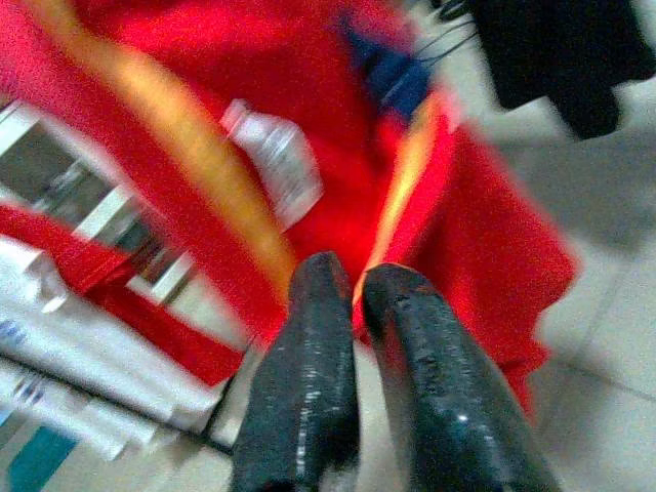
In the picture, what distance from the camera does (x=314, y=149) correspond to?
6.79 inches

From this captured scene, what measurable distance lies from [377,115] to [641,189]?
0.908 meters

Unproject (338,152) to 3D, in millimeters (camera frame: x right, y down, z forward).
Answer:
(5, -39, 177)

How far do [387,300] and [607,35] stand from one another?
19.91 inches

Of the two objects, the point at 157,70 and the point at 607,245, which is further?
the point at 607,245

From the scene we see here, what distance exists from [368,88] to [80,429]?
92.1 centimetres

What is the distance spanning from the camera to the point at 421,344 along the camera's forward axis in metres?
0.064

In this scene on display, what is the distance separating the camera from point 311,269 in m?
0.088

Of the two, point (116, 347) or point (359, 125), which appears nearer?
point (359, 125)

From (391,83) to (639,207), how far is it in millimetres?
887

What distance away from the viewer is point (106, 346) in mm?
819

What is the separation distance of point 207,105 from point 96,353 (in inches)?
32.55

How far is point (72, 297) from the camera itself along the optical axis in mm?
785

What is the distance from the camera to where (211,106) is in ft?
0.492

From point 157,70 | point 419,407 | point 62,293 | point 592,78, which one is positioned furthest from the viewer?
point 62,293

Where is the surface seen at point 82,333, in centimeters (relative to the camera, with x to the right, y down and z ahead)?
(-47.2, 17.5, 79.3)

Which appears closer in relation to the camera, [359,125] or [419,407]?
[419,407]

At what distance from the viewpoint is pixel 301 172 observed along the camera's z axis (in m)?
0.170

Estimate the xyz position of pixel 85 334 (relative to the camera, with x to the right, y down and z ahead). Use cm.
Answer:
(-46.8, 17.8, 79.6)

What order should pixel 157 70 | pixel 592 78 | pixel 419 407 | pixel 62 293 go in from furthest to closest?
pixel 62 293, pixel 592 78, pixel 157 70, pixel 419 407

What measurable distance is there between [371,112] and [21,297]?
0.804m

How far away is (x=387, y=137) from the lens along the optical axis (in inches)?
7.50

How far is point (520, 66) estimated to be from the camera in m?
0.492
